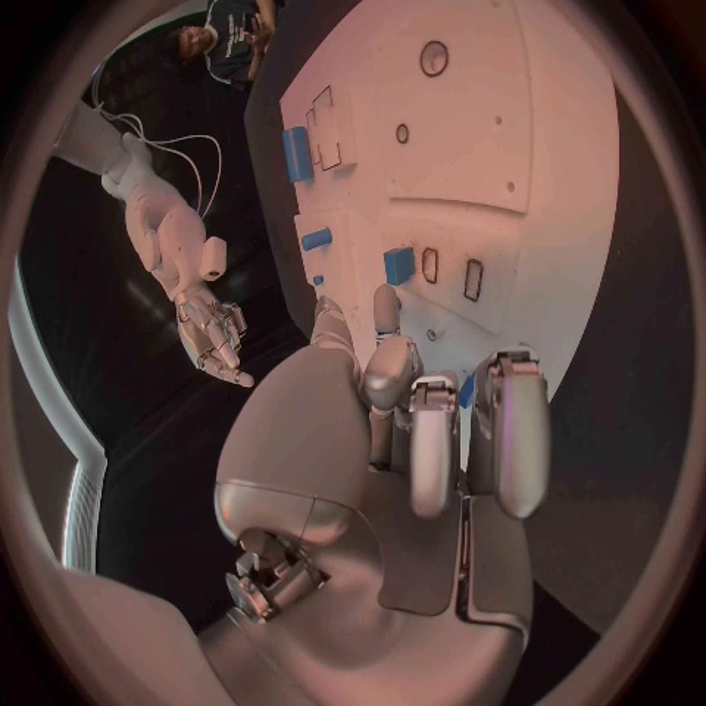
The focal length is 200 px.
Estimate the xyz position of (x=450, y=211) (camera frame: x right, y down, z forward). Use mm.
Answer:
(65, -80, 118)

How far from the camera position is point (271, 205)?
397 millimetres

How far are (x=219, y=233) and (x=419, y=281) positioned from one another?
1.064 metres

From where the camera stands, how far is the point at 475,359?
151 millimetres

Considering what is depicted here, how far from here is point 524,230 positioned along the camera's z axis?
8.4 centimetres

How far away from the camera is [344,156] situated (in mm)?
155

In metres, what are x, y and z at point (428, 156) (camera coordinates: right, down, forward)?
(0.048, -0.106, 0.105)

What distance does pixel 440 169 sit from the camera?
104mm

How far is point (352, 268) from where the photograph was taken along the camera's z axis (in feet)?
0.786

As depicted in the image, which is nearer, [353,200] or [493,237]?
[493,237]

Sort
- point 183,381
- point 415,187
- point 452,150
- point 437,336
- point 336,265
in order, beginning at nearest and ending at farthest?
point 452,150
point 415,187
point 437,336
point 336,265
point 183,381

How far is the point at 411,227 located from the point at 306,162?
16.7cm

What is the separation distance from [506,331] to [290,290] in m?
0.505

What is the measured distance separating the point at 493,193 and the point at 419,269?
0.078m

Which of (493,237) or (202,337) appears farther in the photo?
(202,337)

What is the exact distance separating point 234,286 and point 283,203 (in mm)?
821

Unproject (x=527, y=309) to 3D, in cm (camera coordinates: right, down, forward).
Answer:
(11.0, -2.2, 10.1)

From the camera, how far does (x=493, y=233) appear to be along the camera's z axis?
0.101 metres

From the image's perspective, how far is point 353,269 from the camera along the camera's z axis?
24.1cm

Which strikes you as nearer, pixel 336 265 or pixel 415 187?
pixel 415 187

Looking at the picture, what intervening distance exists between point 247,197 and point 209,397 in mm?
800

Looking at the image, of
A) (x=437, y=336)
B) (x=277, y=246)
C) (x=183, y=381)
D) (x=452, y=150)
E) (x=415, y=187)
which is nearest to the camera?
(x=452, y=150)

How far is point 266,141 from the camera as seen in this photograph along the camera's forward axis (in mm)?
296
